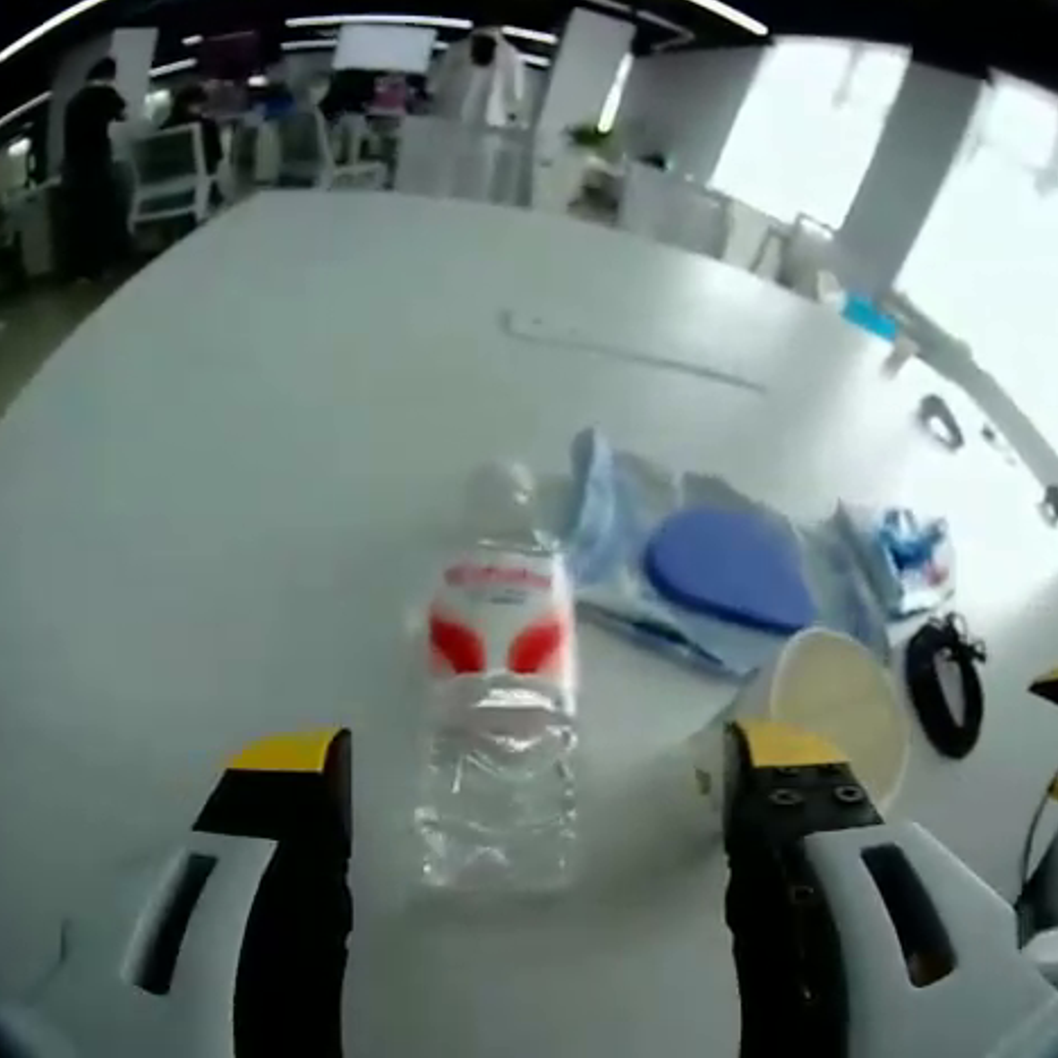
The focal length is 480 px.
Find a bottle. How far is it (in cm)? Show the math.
Position in the image: (481, 809)
Endpoints: (429, 677), (574, 677)
Span in pixels = 574 - 429 = 145 px
Physical span ≈ 4.5 cm
Distance from the camera = focal length · physical span / span in pixels = 480 · 4.5 / 145 = 14.9 cm
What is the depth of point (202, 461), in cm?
22.9
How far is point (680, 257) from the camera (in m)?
0.820
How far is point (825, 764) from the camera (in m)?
0.076
